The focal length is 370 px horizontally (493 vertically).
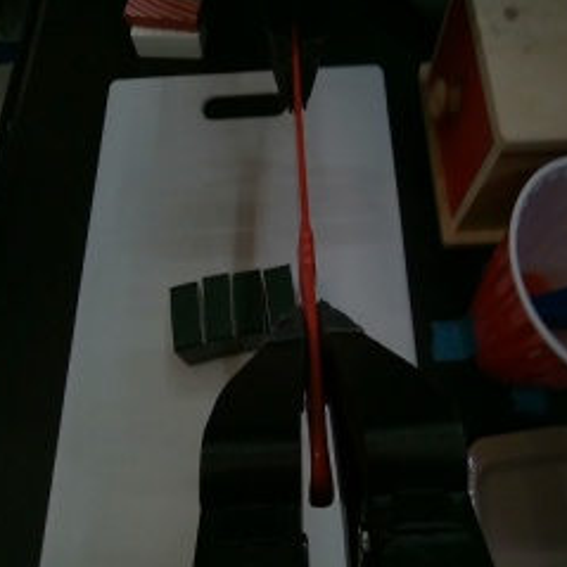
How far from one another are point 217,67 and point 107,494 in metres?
0.301

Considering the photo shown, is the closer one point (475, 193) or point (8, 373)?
point (475, 193)

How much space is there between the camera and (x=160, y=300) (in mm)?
299

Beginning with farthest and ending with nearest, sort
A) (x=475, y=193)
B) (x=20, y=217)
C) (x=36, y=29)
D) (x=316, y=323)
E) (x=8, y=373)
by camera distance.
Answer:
(x=36, y=29), (x=20, y=217), (x=8, y=373), (x=475, y=193), (x=316, y=323)

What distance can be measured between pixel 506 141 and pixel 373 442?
20.3 cm

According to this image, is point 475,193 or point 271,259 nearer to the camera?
point 475,193

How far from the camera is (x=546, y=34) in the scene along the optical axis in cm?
23.7

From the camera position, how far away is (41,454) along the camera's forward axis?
0.265m

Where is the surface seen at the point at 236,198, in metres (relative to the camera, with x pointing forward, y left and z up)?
(0.325, 0.041, 0.056)

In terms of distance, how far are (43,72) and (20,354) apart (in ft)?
0.741

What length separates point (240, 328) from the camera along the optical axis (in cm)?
25.3

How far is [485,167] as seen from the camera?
0.240 meters

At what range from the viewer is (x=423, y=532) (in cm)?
6.6

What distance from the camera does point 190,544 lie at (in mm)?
243

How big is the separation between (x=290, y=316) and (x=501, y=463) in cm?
20.9

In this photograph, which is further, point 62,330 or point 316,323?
point 62,330

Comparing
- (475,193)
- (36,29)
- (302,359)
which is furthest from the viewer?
(36,29)

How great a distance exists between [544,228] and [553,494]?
0.135 meters

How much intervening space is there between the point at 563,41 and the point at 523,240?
9.9 cm

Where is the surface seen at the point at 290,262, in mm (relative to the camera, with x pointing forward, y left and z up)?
(305, -6, 13)

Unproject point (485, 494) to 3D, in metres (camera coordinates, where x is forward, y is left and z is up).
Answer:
(0.245, -0.137, -0.107)

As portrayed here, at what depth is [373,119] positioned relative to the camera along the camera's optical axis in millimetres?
347

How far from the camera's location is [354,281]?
0.297m
